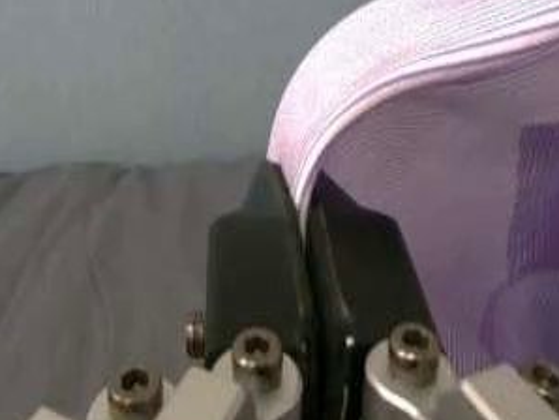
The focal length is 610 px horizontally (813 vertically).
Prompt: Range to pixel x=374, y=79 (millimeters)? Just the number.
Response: 120

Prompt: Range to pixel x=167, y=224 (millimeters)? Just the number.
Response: 462

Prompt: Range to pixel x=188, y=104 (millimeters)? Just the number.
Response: 532

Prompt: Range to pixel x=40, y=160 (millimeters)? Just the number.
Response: 575

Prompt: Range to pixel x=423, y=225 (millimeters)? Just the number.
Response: 156

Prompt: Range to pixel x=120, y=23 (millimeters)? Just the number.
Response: 505

